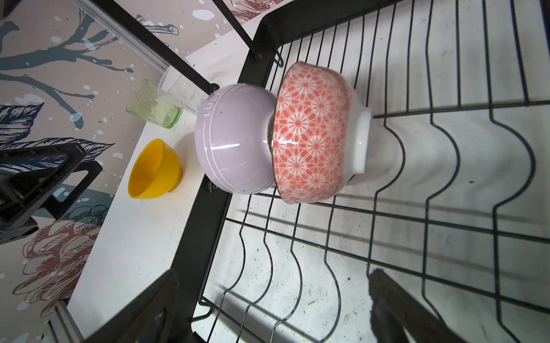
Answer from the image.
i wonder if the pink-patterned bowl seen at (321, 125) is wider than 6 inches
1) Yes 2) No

2

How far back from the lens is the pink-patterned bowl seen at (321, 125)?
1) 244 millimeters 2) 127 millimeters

2

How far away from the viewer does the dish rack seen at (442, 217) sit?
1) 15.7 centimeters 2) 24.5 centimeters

1

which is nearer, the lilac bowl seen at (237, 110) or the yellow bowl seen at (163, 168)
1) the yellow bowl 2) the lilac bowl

2

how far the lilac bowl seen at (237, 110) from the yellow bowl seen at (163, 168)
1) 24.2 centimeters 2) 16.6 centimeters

1

